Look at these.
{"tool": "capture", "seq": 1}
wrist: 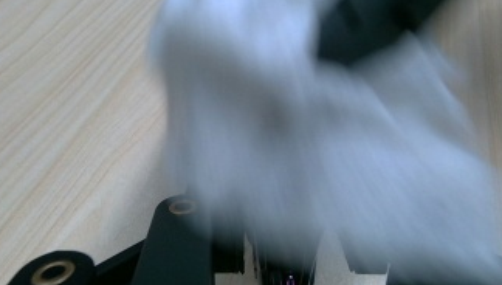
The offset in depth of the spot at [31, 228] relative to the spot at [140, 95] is -3.8 cm.
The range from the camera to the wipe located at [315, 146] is 5.8 cm.
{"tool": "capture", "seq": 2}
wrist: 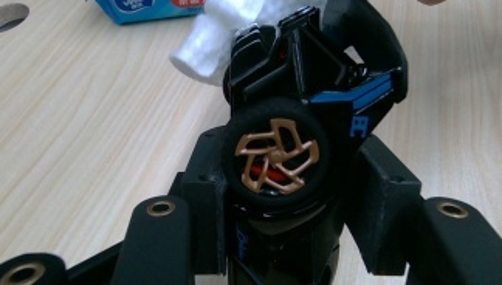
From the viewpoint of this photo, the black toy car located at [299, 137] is 7.7 cm away.
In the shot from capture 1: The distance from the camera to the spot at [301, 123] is 5.8 cm.
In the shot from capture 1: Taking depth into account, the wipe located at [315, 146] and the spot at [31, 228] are 12.8 cm apart.
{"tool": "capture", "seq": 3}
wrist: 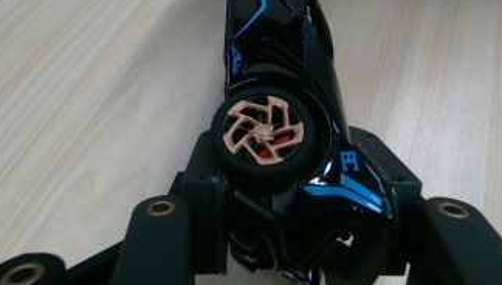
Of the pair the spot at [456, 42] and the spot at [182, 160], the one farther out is the spot at [456, 42].
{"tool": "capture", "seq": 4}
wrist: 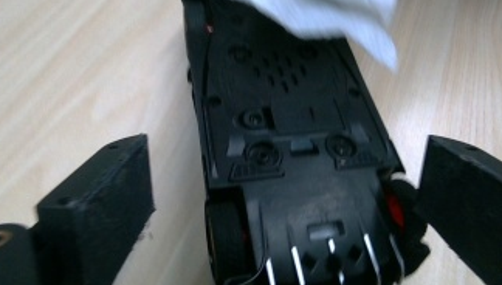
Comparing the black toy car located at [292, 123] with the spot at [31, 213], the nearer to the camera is the black toy car located at [292, 123].
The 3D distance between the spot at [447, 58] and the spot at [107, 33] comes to 17.9 cm.
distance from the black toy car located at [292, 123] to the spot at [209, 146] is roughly 2.5 cm
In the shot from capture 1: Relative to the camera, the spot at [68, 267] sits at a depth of 5.9 cm.
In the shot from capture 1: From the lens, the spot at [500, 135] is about 15.8 cm away.
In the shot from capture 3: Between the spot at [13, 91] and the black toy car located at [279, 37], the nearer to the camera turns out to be the black toy car located at [279, 37].
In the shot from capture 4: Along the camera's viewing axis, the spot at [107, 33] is 17.7 cm out.
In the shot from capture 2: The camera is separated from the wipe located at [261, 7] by 9.5 cm.
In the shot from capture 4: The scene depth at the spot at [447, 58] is 17.1 cm.
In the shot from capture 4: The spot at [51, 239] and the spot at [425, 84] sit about 16.6 cm from each other.
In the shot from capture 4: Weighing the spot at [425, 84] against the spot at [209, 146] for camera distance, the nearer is the spot at [209, 146].
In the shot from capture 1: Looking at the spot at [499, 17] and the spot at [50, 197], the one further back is the spot at [499, 17].
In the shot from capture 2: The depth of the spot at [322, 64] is 7.7 cm.
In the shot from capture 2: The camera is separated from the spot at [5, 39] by 32.1 cm.
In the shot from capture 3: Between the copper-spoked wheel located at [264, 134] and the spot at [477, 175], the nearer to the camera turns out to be the copper-spoked wheel located at [264, 134].
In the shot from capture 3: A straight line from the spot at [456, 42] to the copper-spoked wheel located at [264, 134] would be 14.1 cm long.
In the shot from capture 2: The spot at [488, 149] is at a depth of 21.3 cm.
